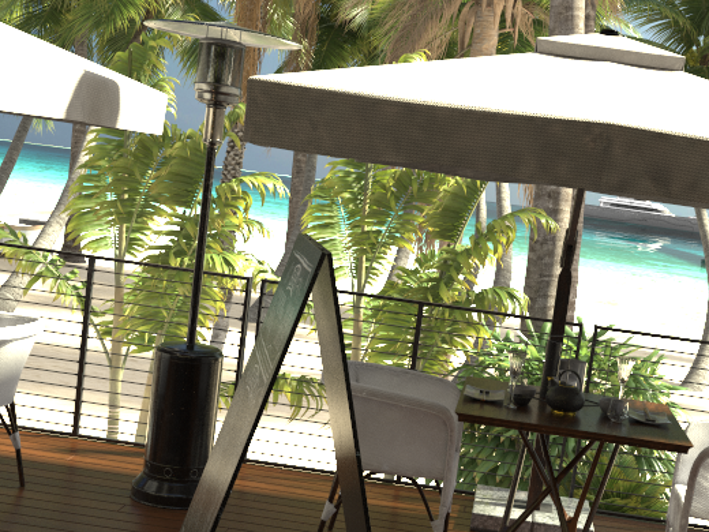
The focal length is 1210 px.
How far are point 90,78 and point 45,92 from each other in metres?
0.47

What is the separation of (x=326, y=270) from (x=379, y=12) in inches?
1101

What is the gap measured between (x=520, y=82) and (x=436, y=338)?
662 cm

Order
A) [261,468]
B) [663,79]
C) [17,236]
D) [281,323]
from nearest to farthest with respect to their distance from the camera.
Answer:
[281,323]
[663,79]
[261,468]
[17,236]

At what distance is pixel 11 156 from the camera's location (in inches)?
1246

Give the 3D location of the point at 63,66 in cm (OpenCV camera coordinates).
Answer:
(-118, -81, 511)

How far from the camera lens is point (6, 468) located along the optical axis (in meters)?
5.87

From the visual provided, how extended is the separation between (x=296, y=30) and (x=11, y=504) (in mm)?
16303

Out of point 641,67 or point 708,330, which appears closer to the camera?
point 641,67

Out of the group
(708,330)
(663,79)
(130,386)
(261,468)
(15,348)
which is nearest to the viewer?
(663,79)

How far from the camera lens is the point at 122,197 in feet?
40.7

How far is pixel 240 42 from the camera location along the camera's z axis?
5.50 meters

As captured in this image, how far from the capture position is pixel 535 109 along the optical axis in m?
3.93

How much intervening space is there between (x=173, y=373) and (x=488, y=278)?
48639 mm

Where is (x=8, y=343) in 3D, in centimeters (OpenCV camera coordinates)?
(-144, 33, 518)

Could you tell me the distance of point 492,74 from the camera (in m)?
4.37

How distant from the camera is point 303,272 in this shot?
3518 mm

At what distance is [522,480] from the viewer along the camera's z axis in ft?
34.8

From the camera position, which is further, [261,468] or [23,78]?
[261,468]

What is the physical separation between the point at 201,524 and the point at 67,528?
5.57 ft

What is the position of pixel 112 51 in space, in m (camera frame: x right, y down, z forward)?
(-6.68, -5.94, 34.74)

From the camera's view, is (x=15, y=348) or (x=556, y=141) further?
(x=15, y=348)

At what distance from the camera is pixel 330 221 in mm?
12989
